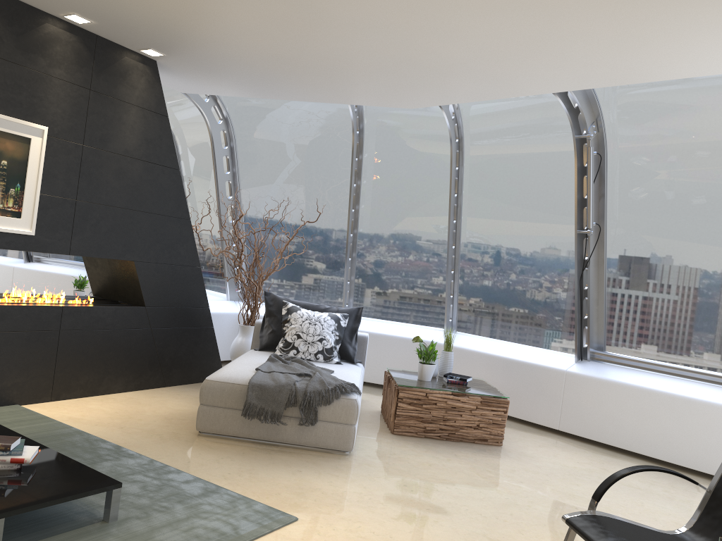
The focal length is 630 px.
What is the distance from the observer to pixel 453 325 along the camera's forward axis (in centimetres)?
748

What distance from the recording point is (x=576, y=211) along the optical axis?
5794 mm

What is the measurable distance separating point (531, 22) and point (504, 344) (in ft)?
12.8

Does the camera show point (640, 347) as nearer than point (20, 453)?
No

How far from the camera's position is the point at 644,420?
543 centimetres

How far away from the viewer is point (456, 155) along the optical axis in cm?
694

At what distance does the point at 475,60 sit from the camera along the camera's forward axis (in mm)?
4388

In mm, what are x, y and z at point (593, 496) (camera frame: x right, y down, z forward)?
(1010, 986, 2719)

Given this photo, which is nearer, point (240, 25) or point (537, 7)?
point (537, 7)

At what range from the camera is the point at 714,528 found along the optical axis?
2.61 metres

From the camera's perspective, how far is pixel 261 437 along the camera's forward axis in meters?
4.48

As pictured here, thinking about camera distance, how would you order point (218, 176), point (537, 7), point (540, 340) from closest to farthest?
1. point (537, 7)
2. point (540, 340)
3. point (218, 176)

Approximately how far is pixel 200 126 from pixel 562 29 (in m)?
4.57

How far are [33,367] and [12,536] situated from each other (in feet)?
7.57

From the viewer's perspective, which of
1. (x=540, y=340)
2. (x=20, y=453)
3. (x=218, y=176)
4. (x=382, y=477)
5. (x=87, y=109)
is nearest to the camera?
(x=20, y=453)

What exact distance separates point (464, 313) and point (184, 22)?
4.47m

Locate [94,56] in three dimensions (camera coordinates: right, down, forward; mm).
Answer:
(-2082, -1679, 4890)

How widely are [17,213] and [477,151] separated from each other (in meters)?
4.46

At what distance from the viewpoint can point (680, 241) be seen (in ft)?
18.1

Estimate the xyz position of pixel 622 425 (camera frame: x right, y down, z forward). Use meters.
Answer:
(2.33, 1.38, 5.56)

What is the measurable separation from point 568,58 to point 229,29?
7.66ft

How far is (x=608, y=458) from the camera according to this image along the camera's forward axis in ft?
17.6

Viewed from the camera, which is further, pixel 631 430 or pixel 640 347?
pixel 640 347
